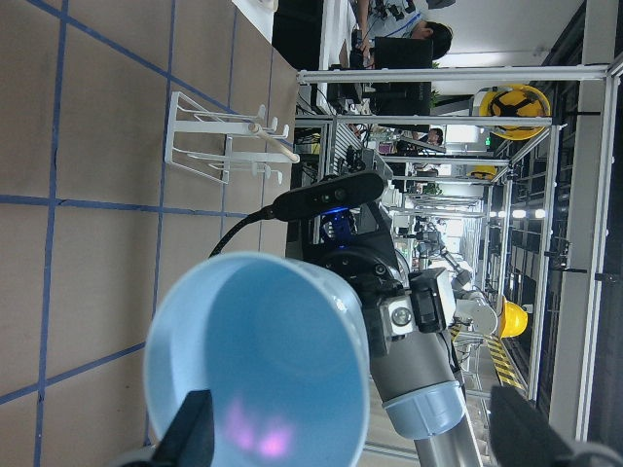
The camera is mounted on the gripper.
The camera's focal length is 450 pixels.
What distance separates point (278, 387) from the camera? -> 19.8 centimeters
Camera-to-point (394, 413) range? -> 40.7 centimeters
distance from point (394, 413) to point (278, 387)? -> 24.5 centimeters
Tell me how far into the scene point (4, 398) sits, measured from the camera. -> 53.4 centimeters
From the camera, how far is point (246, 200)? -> 116.0 centimeters
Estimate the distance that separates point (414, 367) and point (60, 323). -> 48.2 centimeters
